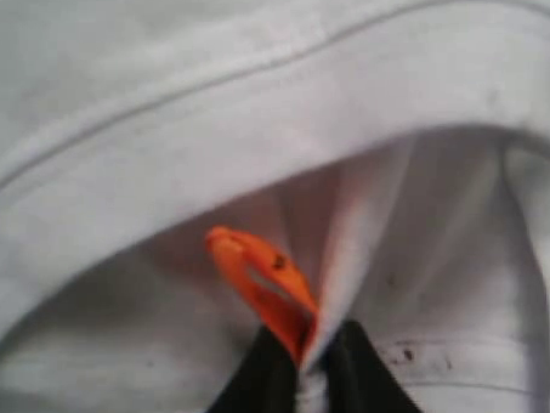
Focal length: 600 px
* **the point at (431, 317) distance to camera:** 12.1 centimetres
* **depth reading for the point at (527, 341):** 12.2 centimetres
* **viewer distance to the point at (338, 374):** 9.3 centimetres
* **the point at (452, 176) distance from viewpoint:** 11.4 centimetres
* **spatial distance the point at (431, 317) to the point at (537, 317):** 2.2 centimetres
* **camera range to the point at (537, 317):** 12.2 centimetres
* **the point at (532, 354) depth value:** 12.1 centimetres
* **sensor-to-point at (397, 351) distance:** 11.9 centimetres
